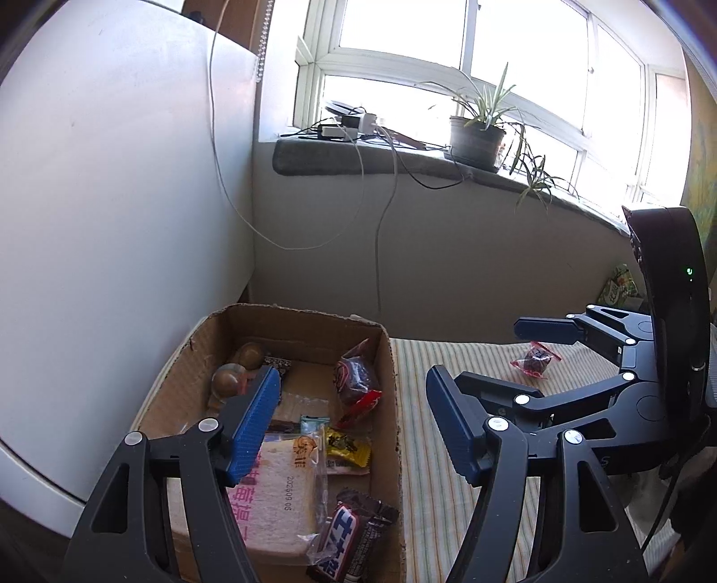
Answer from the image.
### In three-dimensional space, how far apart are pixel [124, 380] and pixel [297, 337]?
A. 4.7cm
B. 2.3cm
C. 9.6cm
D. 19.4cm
D.

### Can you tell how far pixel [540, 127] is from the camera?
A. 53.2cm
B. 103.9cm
B.

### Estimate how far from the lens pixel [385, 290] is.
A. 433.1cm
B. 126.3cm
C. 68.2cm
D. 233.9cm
C.

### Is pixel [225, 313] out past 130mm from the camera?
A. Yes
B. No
A.

